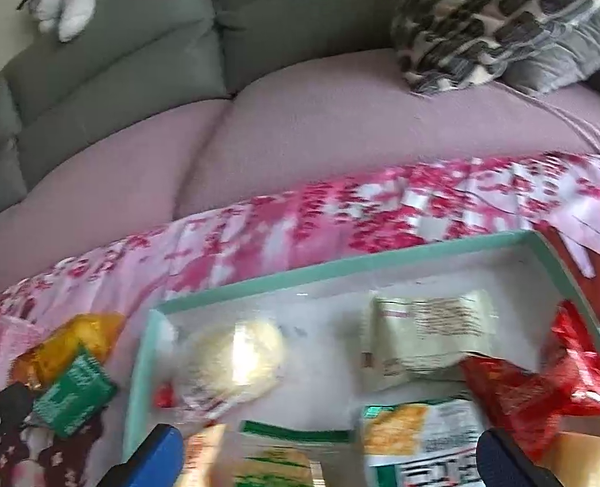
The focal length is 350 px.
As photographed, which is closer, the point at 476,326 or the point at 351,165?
the point at 476,326

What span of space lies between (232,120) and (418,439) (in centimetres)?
57.6

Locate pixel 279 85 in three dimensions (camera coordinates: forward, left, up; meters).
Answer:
(0.652, 0.044, 0.317)

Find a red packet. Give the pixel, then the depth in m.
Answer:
(551, 384), 0.115 m

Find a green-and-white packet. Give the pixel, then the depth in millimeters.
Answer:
(419, 441), 135 millimeters

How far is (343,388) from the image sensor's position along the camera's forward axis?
7.56 inches

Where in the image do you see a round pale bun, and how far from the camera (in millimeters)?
(235, 361), 177 millimeters

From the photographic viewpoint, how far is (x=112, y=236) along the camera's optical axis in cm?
44.9

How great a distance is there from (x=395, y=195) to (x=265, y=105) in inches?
14.44

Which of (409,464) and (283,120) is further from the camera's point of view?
(283,120)

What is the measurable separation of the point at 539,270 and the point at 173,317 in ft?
0.89

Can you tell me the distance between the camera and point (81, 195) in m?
0.59

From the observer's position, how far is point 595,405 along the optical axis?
10.8 cm

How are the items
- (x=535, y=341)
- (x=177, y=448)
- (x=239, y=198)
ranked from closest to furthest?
(x=177, y=448) → (x=535, y=341) → (x=239, y=198)

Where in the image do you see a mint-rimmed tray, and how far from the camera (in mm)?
(379, 264), 232 mm

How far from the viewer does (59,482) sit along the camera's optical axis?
0.618ft

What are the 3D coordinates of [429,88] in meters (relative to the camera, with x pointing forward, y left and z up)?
(0.433, -0.169, 0.223)

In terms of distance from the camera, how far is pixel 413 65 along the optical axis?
1.487ft

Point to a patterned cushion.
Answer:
[499, 0]

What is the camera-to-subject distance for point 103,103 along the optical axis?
823mm

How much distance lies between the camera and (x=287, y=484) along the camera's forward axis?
0.457 ft

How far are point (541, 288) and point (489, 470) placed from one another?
0.549 ft
